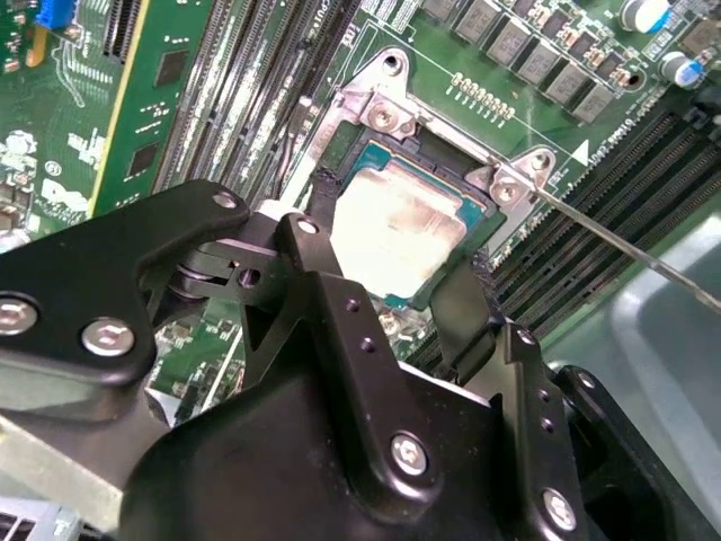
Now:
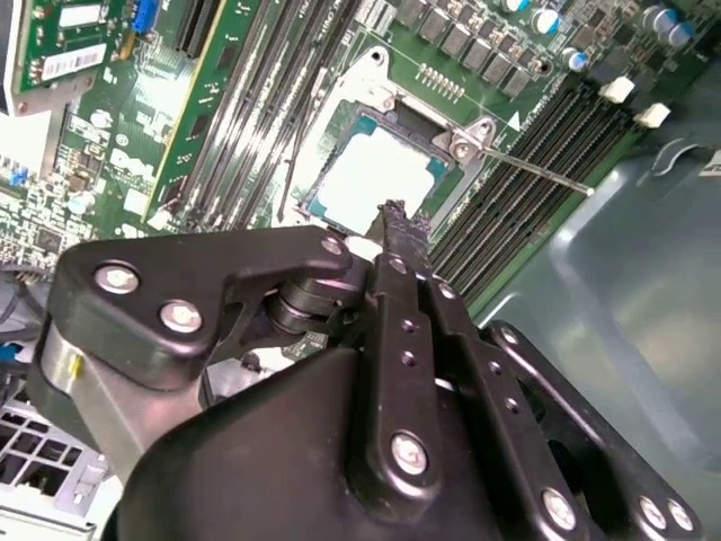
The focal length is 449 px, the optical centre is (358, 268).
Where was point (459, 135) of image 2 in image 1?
[503, 172]
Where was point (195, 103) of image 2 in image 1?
[128, 132]
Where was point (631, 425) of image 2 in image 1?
out of view
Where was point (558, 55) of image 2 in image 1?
[656, 63]
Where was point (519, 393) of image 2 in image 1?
on the gripper
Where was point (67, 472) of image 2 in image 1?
out of view
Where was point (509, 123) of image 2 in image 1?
[574, 155]
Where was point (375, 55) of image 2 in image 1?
[390, 61]
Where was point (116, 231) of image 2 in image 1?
hidden
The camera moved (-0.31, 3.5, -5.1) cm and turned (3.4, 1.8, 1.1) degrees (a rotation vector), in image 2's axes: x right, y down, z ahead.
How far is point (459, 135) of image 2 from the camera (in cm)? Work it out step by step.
Match in image 1: (503, 172)
Lens distortion: small
Without the rotation = (503, 172) rotated by (-3.4, -1.8, -1.1) degrees = (485, 198)
Parallax in y = 198 − 135 = 63 px
Pixels from centre = 198 − 268 = -70 px
Depth = (focal length × move down − pixels from centre × move ahead) / parallax = (449 × 3.5 − (-70) × (-5.1)) / 63 = (1571.5 − 357) / 63 = 1214.5 / 63 = 19.3 cm
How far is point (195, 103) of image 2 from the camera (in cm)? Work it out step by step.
Match in image 1: (128, 132)
Lens distortion: small
Without the rotation = (128, 132) rotated by (-3.4, -1.8, -1.1) degrees = (111, 163)
Parallax in x = 111 − 195 = -84 px
Pixels from centre = 111 − 358 = -247 px
Depth = (focal length × move right − pixels from centre × move ahead) / parallax = (449 × (-0.31) − (-247) × (-5.1)) / (-84) = (-139.19 − 1259.7) / (-84) = -1398.89 / (-84) = 16.7 cm
